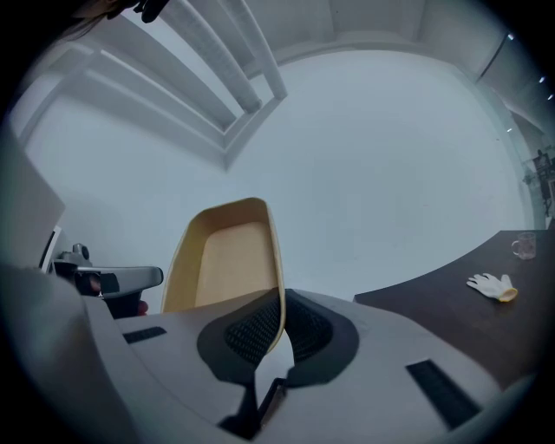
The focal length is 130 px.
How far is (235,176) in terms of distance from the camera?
0.82 meters

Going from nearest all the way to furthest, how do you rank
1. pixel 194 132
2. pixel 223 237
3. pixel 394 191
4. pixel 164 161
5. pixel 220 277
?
pixel 220 277 < pixel 223 237 < pixel 164 161 < pixel 394 191 < pixel 194 132

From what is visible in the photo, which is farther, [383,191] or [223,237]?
[383,191]

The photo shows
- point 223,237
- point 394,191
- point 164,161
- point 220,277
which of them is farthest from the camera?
point 394,191

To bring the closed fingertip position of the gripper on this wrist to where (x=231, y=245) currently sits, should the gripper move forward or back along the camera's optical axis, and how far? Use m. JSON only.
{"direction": "forward", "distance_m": 0.051}

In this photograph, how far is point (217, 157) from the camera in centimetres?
79.8

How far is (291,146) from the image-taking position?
0.71 meters

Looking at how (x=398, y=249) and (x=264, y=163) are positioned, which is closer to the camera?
(x=398, y=249)

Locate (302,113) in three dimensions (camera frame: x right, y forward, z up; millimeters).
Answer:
(151, 705, 712)

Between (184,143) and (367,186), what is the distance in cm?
97.0

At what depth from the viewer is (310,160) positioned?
66.9cm

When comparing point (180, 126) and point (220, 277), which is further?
point (180, 126)

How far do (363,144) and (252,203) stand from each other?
0.76 m

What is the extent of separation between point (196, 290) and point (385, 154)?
89.2cm

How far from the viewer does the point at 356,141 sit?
23.23 inches

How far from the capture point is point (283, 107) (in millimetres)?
755

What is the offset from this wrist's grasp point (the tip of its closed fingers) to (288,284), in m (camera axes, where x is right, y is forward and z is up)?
(0.057, 0.556, -0.279)

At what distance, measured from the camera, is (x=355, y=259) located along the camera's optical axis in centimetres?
56.5

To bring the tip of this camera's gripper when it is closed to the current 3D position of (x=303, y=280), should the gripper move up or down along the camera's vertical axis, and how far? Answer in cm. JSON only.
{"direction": "down", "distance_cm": 25.0}

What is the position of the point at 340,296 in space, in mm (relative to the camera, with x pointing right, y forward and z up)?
(308, 573, -373)

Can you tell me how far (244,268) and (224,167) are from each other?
2.967ft

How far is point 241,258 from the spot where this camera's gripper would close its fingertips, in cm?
5.6

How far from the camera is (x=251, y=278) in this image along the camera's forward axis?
0.14 meters

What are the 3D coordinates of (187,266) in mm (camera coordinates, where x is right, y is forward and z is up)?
(-108, 133, -53)

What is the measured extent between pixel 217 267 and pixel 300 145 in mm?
768

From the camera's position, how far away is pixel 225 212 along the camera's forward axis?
6.54 inches

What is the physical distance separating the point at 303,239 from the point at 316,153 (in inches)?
18.79
